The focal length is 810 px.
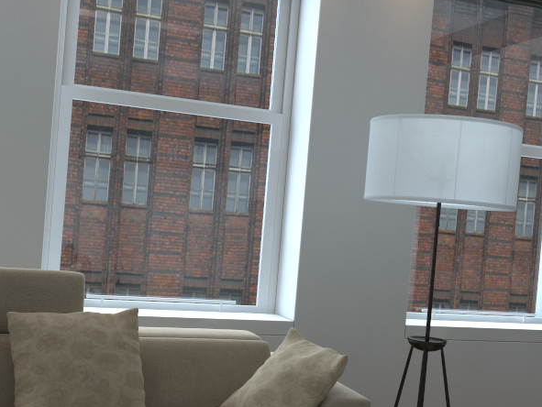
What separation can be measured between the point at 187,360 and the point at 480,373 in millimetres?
2214

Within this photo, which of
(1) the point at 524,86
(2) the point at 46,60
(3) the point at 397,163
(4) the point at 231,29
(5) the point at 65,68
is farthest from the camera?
(1) the point at 524,86

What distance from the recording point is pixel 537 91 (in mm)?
5398

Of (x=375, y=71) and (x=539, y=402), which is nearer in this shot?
(x=375, y=71)

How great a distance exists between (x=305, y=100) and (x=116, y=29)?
3.60ft

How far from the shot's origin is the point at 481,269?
17.2ft

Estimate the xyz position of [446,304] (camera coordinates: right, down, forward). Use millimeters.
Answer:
(1125, 650, 5155)

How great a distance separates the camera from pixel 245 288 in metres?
4.73

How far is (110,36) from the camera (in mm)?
4508

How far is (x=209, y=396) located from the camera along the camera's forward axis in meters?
3.35

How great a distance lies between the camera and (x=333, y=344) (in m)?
4.54

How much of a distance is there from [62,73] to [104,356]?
1.88 meters

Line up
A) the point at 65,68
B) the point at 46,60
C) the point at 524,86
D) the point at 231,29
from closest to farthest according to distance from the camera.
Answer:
the point at 46,60 < the point at 65,68 < the point at 231,29 < the point at 524,86

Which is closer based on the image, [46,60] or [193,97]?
[46,60]

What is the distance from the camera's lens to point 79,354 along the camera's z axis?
3097 millimetres

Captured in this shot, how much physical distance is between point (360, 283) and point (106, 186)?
1510 mm

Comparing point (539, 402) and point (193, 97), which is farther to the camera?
point (539, 402)

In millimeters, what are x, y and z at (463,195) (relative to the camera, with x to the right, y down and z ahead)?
(810, -33, 3391)

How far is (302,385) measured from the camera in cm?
303

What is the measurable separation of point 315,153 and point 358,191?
1.08ft

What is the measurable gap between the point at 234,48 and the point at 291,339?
200 cm

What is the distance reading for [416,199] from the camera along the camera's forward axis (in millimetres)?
3427

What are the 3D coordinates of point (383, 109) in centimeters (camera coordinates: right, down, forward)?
(64, -53, 463)
